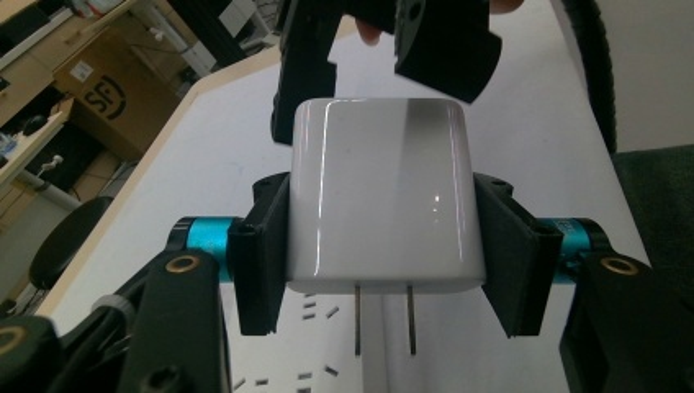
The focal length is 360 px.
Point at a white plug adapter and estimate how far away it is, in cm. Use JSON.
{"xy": [383, 225], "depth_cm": 9.0}
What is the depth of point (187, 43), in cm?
223.8
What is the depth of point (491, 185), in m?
0.095
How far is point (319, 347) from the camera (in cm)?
17.5
